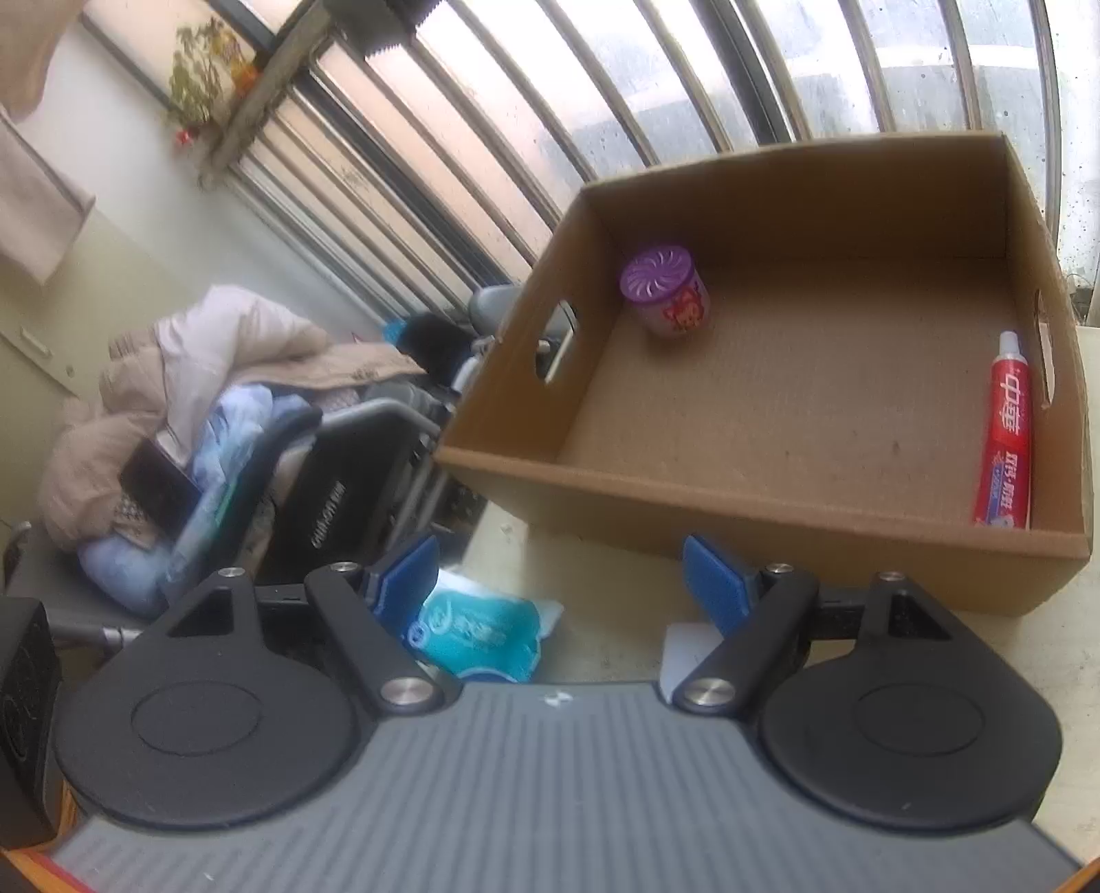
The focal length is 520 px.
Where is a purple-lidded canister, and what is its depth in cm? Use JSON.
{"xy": [662, 286], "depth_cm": 42.3}
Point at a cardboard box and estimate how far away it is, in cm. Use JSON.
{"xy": [815, 432], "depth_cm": 33.2}
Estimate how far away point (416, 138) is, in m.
0.916
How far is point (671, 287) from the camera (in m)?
0.416
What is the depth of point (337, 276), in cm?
165.9
